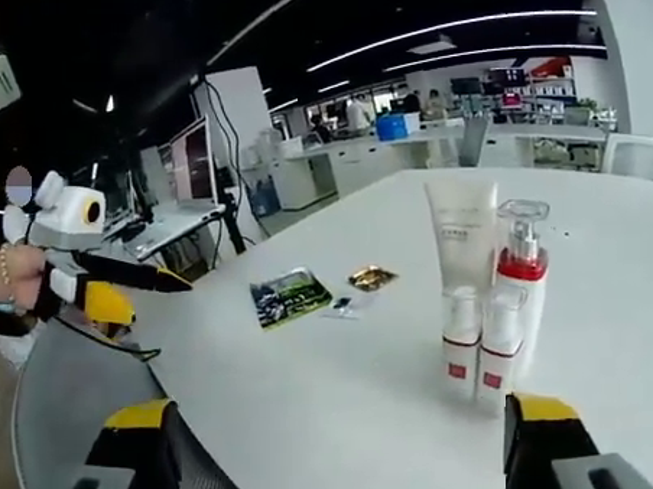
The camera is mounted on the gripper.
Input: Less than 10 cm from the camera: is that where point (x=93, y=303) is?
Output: no
